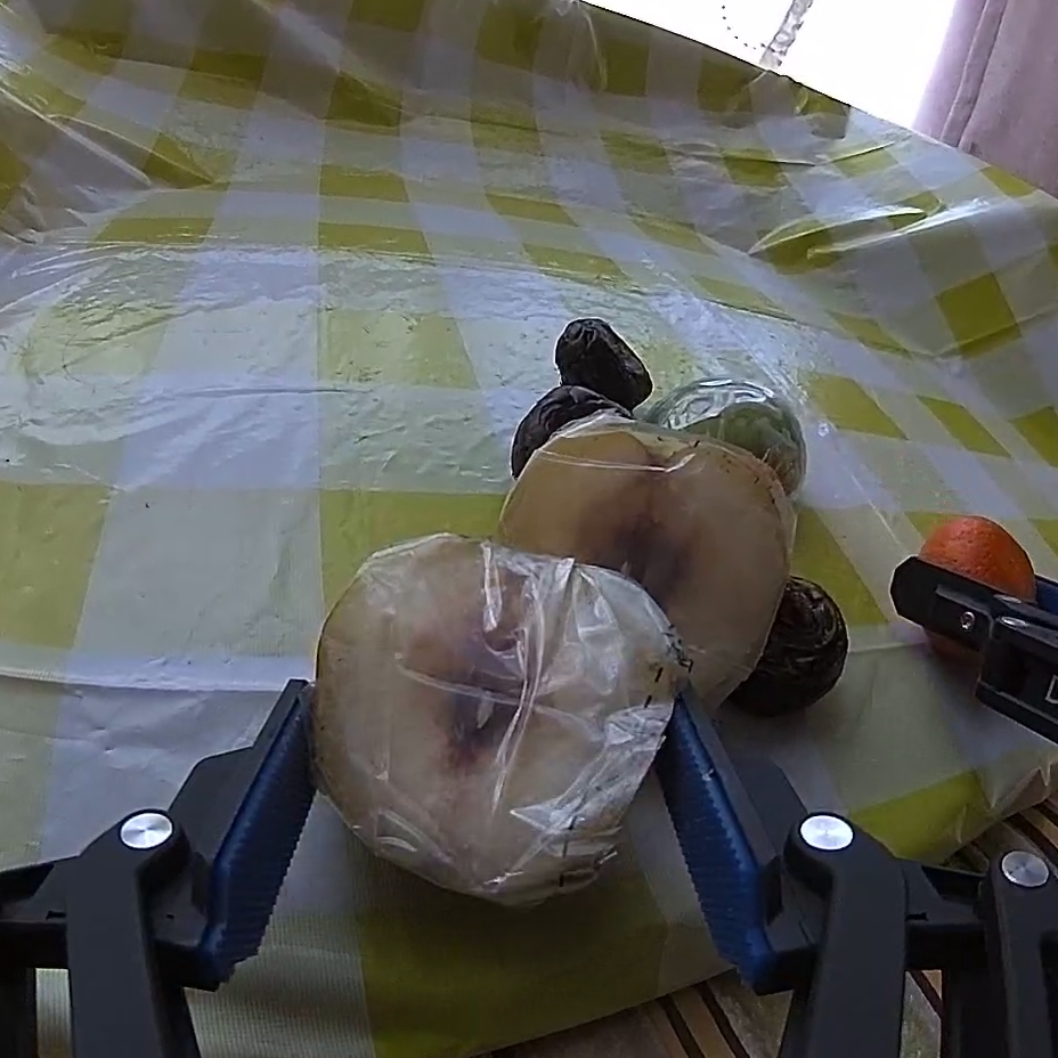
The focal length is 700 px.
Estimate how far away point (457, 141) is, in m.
0.483
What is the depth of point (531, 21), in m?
0.500
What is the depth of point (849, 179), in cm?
52.0
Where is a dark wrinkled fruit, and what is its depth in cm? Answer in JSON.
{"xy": [592, 353], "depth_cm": 23.3}
